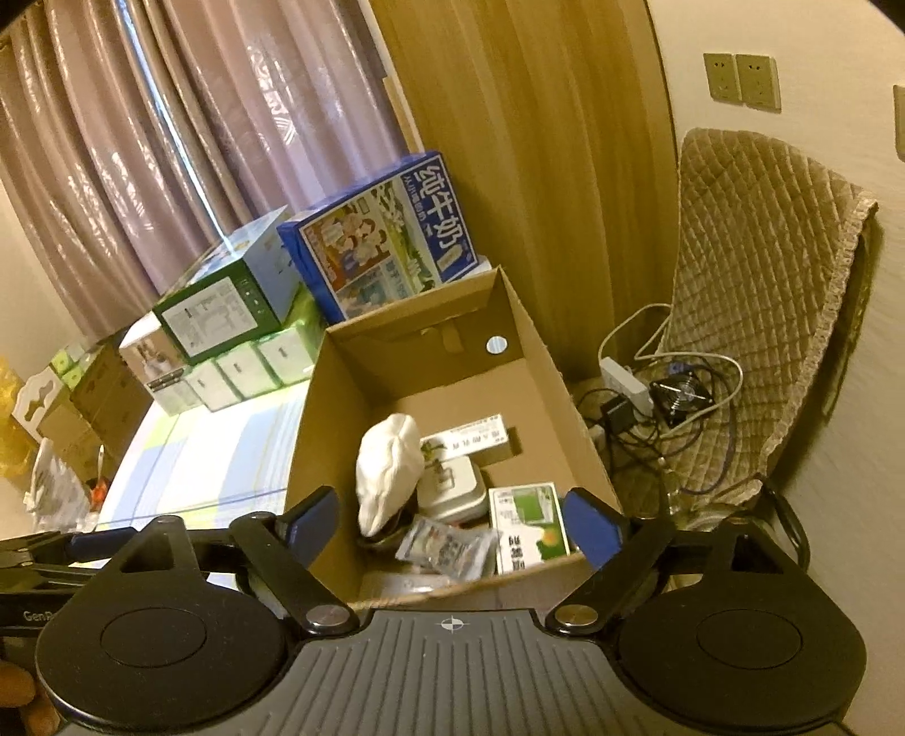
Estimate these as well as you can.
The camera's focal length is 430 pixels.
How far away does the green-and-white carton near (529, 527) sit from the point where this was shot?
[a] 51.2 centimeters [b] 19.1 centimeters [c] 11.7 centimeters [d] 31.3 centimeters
d
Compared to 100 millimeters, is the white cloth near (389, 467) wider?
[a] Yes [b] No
b
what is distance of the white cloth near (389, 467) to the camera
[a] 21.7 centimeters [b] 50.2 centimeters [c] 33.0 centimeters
c
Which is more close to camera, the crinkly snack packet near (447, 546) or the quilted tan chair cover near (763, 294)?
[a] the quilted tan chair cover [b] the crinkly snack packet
b
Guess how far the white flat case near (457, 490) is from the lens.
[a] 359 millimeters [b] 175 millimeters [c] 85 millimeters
a
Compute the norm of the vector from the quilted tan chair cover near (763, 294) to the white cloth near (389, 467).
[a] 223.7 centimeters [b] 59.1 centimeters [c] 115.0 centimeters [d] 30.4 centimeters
b
